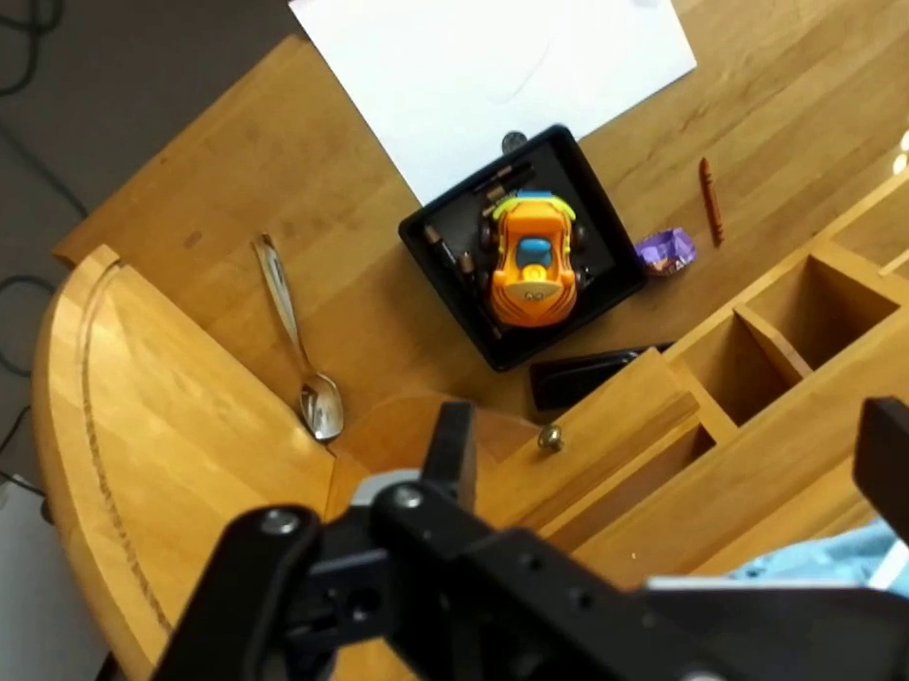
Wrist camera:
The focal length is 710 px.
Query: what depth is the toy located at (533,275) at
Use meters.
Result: 0.623 meters.
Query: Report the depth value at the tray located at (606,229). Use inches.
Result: 26.3 inches.
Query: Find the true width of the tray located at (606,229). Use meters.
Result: 0.177 meters.
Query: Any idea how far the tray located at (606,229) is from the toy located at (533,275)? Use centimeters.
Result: 9.4 centimeters.
